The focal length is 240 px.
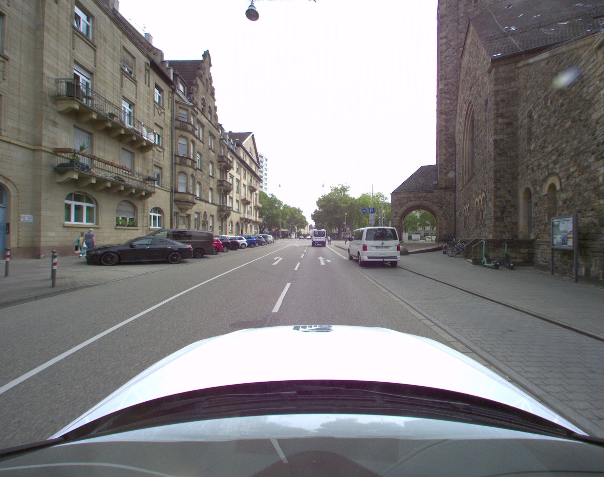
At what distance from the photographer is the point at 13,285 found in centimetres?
713

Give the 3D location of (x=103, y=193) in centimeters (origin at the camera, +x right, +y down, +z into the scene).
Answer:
(-1265, -287, 1566)

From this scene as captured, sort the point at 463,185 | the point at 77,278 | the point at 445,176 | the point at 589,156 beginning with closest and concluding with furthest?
the point at 589,156 → the point at 77,278 → the point at 463,185 → the point at 445,176

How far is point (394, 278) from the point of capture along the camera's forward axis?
837 centimetres

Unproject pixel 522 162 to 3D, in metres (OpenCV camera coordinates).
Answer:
(10.99, -3.73, 11.53)

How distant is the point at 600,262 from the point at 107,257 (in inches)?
715

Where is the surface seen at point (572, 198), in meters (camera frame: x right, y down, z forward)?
(8.97, -1.32, 7.64)

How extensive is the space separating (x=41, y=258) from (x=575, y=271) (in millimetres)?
21750

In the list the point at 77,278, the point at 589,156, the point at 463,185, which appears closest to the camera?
the point at 589,156

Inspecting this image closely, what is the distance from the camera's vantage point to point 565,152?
26.3 ft

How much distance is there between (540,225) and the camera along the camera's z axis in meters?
9.77

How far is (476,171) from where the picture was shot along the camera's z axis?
1682 cm

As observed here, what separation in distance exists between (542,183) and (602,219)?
13.3 feet

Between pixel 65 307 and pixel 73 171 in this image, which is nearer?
pixel 65 307

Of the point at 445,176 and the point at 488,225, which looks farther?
the point at 445,176

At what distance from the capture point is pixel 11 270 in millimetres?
9323

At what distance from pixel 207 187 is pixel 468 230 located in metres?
29.5

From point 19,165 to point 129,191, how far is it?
540cm

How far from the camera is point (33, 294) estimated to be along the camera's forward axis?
20.9 feet

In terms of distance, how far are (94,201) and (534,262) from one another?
23.7 m

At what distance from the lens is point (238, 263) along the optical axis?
13.8 metres

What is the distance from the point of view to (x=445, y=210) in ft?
89.5

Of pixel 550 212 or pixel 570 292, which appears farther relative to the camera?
pixel 550 212
